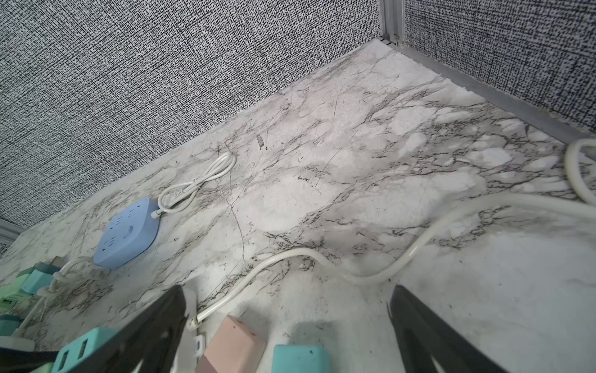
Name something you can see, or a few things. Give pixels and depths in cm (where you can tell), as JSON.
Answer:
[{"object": "loose teal plug", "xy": [301, 358], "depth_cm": 15.3}, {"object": "pink plug", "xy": [232, 346], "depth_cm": 17.7}, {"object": "blue round socket hub", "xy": [128, 234], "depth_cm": 33.5}, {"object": "bundled white cable", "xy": [196, 181]}]

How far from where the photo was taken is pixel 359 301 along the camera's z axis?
7.07 inches

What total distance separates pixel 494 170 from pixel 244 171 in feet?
1.054

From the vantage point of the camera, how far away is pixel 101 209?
1.665 ft

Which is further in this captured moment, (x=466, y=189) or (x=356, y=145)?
(x=356, y=145)

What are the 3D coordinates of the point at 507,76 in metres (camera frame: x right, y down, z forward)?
(0.305, -0.136, 0.292)

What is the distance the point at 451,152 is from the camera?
8.92 inches

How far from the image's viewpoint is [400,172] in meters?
0.238

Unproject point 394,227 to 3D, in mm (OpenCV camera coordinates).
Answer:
(103, 42, 205)

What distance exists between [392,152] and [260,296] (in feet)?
0.720

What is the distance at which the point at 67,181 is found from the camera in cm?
55.9

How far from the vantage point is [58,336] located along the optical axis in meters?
0.307

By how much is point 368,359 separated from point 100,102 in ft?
2.049

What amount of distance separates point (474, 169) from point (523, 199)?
0.139ft

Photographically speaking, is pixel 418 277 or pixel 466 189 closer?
pixel 418 277

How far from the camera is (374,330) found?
16.4 centimetres

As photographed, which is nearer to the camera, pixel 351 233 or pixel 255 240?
pixel 351 233

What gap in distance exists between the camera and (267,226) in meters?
0.269
